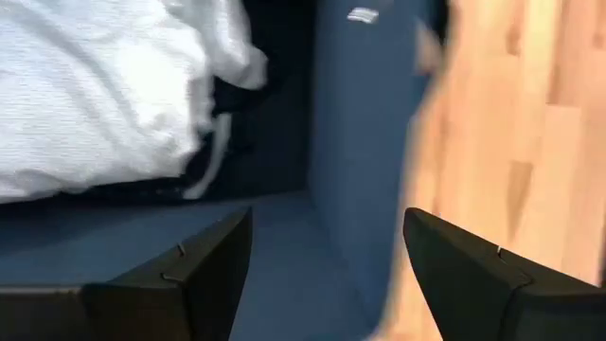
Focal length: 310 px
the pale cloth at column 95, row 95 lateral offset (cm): 18.3 left
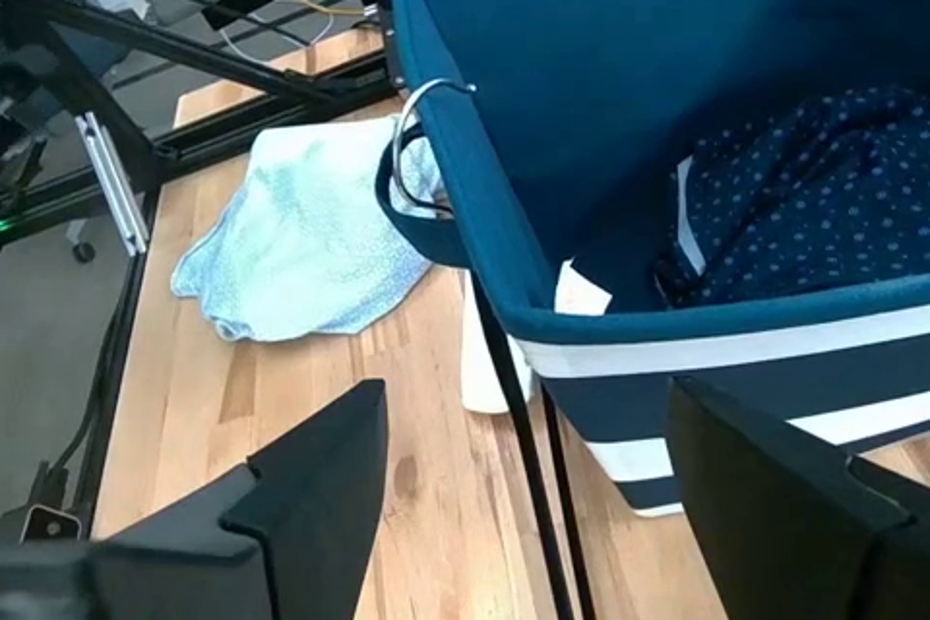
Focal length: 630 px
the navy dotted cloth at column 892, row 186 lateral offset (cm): 21.8 right
